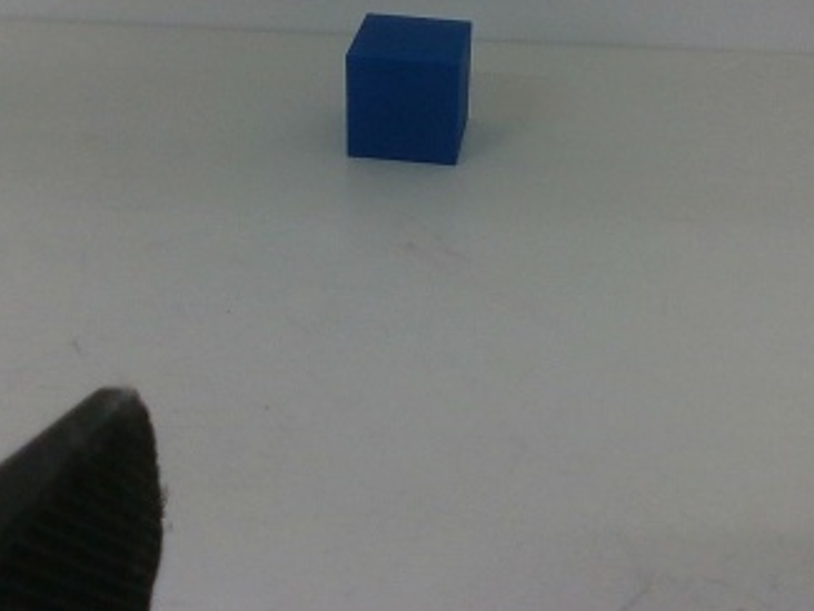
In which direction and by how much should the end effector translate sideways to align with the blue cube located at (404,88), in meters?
0.026 meters to the left or so.
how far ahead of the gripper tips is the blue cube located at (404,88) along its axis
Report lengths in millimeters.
Still 369 millimeters.
